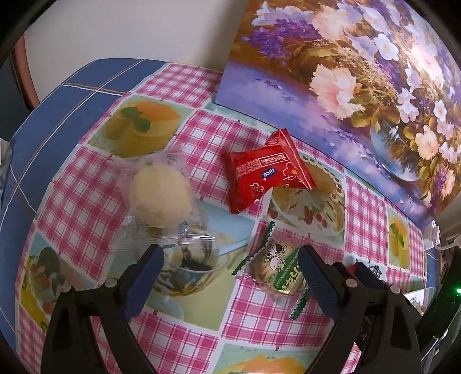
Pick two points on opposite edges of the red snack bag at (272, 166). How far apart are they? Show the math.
True span ≈ 7.5 cm
Endpoints: (229, 181), (300, 158)
Span in pixels = √((300 − 229)² + (181 − 158)²) = 75 px
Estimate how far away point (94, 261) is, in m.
0.124
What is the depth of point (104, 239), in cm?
13.5
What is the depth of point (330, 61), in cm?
14.3
